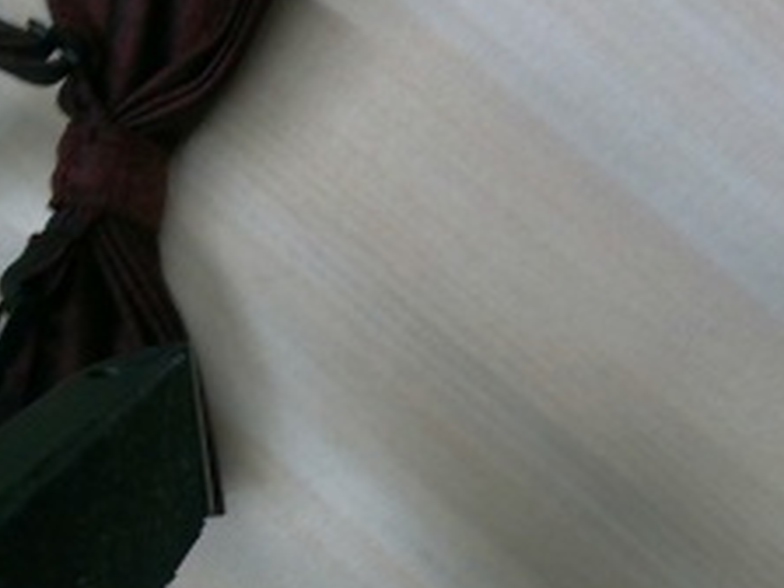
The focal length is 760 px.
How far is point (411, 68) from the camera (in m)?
0.149
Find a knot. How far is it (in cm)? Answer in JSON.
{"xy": [113, 162], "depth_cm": 13.1}
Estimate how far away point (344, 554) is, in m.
0.147
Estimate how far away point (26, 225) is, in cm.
14.8
